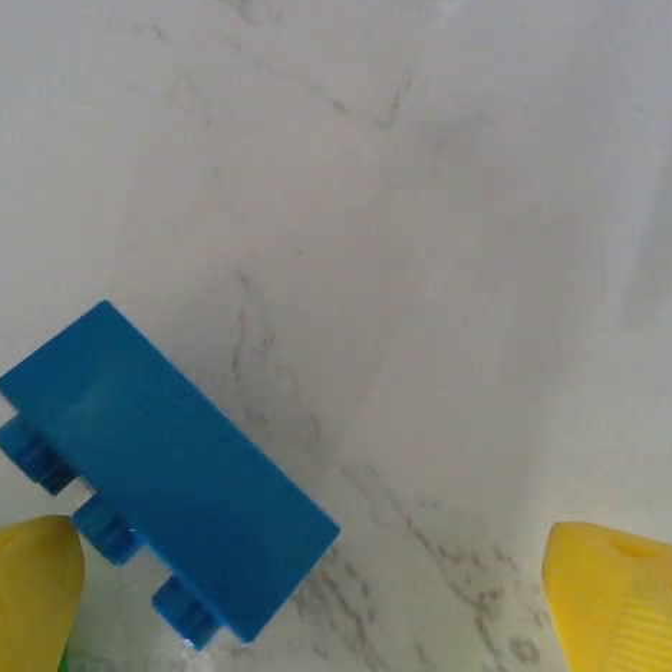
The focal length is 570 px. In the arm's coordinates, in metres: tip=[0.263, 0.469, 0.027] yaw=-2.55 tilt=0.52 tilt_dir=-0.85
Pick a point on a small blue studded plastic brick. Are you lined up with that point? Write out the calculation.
Small blue studded plastic brick: pixel (167, 471)
Where the gripper would land: (313, 550)
Error right in the picture ≈ -0.018 m
Error up in the picture ≈ 0.016 m
Picture right, in the arm's axes = (cos(yaw), sin(yaw)) = (cos(-2.55), sin(-2.55)) = (-0.830, -0.558)
Picture up, in the arm's axes = (-sin(yaw), cos(yaw)) = (0.558, -0.830)
Move = error right * picture right + error up * picture up = -0.018 * (-0.830, -0.558) + 0.016 * (0.558, -0.830) = (0.024, -0.003) m
Target = tip + move = (0.263, 0.469) + (0.024, -0.003) = (0.287, 0.466) m
Distance to move = sqrt(0.024^2 + (-0.003)^2) = 0.024 m
Lined up (within 0.02 m)? 0.024 >= 0.02, so no
